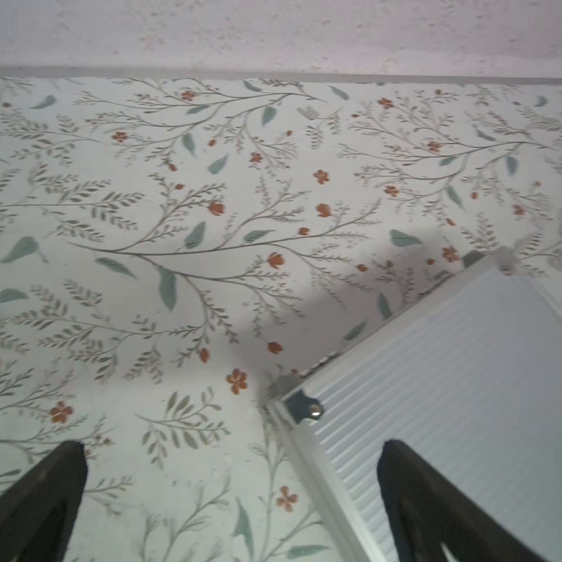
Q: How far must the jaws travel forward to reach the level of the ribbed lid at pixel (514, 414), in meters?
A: 0.073 m
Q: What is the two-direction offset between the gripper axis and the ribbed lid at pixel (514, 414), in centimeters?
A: 16.6 cm right / 6.7 cm down
